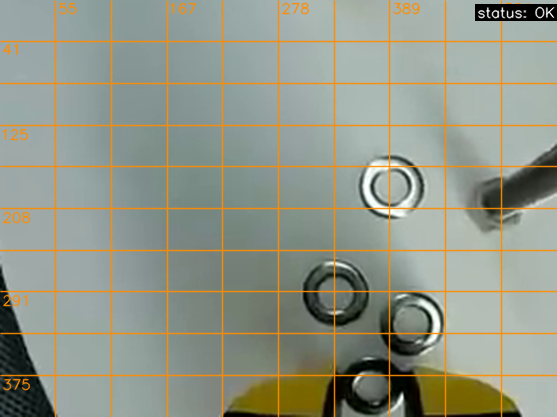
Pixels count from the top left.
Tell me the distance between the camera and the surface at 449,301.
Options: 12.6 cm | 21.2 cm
12.6 cm
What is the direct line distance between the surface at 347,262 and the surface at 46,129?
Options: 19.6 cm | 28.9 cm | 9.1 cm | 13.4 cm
13.4 cm
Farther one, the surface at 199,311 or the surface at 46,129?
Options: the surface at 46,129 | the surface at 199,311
the surface at 46,129
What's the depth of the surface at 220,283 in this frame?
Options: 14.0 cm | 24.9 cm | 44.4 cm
14.0 cm
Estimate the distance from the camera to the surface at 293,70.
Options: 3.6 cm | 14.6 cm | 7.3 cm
14.6 cm
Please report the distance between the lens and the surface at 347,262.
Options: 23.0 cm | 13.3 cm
13.3 cm
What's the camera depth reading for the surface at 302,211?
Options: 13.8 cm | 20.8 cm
13.8 cm
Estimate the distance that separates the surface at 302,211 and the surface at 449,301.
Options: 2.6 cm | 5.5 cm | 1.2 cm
5.5 cm
